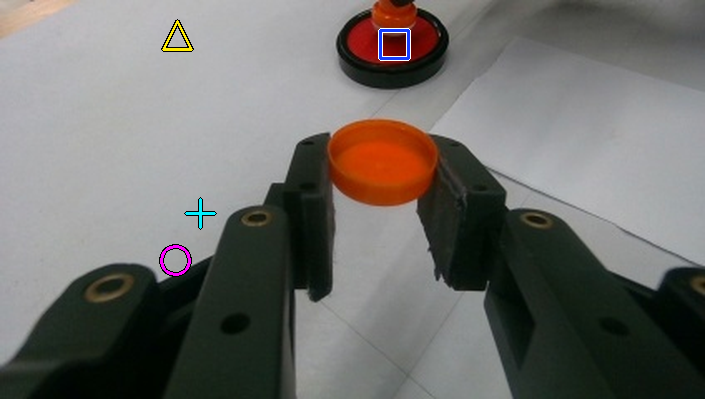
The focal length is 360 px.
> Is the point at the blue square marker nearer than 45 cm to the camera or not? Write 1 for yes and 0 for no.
1
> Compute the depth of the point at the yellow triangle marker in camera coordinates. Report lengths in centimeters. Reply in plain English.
Somewhere near 26 cm.
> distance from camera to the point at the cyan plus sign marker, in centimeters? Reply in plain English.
Around 17 cm.
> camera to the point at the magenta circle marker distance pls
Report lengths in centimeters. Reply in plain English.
About 16 cm.
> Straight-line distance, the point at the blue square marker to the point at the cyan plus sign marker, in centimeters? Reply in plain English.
15 cm or so.
